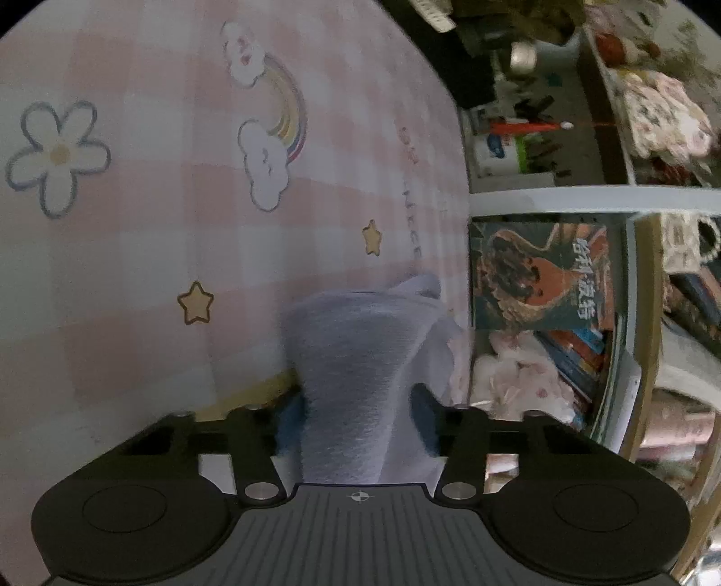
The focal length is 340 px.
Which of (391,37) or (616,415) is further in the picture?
(616,415)

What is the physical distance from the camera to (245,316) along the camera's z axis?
139mm

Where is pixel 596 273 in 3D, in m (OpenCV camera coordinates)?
(0.360, -0.057, 0.423)

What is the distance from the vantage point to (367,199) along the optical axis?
0.226 m

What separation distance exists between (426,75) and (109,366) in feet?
1.483

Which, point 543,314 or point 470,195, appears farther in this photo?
point 470,195

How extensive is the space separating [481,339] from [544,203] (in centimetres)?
23.9

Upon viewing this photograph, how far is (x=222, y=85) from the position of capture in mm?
117

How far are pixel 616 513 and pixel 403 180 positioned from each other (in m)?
0.285

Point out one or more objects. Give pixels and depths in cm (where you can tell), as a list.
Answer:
- pink mat (135, 271): 9.5 cm
- pale garment (361, 361)

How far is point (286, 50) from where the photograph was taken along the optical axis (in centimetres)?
14.8

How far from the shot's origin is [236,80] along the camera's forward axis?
123 millimetres

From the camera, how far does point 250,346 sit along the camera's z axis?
141 millimetres

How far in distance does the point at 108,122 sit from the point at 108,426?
102 mm

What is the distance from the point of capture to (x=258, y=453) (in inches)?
2.89

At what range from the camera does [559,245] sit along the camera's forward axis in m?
0.443

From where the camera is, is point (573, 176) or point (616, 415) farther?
point (573, 176)

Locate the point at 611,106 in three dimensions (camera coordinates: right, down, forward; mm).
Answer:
(459, -377, 402)
